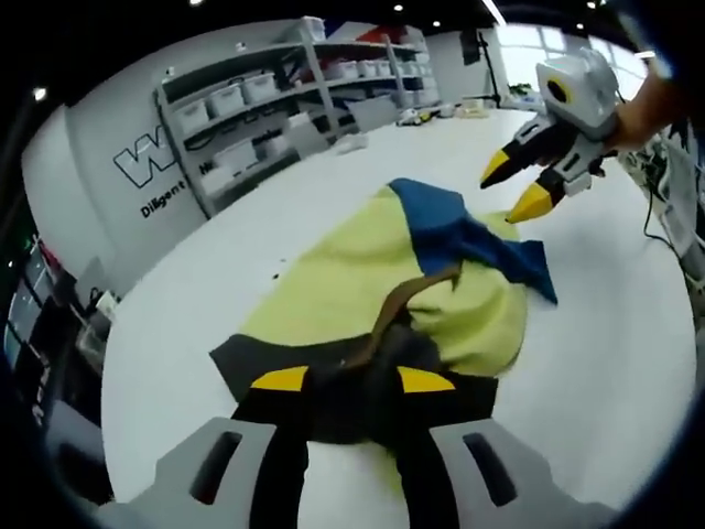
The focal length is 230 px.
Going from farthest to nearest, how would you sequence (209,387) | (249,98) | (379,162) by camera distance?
(249,98)
(379,162)
(209,387)

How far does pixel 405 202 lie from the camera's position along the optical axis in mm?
262

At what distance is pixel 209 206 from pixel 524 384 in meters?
1.973

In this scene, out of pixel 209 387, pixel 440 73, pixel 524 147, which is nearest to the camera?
pixel 524 147

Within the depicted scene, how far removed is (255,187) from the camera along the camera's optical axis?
220.8 centimetres

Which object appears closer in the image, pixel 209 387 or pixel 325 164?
pixel 209 387

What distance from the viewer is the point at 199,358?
22.4 cm

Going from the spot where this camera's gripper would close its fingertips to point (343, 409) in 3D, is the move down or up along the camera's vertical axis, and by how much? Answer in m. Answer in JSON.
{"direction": "down", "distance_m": 0.048}

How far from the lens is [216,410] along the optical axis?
16.6 cm

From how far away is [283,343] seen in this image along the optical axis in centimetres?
19.5

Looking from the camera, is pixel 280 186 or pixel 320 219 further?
pixel 280 186

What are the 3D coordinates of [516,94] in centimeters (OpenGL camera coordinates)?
(237.1, 253.2, -216.6)

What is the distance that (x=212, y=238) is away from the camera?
1.748 feet

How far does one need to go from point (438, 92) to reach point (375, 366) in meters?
5.440

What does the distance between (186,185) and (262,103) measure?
3.525 feet

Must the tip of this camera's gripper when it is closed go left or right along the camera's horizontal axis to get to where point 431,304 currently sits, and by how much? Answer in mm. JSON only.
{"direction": "right", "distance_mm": 58}

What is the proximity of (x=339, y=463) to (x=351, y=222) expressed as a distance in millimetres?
243

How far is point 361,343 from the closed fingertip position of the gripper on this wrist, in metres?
0.048

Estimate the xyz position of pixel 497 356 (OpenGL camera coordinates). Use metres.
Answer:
(0.099, -0.065, -0.135)

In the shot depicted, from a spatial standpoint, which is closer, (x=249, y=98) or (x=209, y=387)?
(x=209, y=387)

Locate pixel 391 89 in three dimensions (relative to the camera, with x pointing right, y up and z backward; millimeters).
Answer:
(555, 2806, -2983)

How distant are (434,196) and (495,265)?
117mm

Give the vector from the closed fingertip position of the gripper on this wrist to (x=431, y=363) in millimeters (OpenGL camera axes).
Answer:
(50, -13, -11)

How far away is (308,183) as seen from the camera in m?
0.612

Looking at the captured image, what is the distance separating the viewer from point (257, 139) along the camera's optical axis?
2151 millimetres

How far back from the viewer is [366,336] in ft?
0.571

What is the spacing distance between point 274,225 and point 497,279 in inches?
15.96
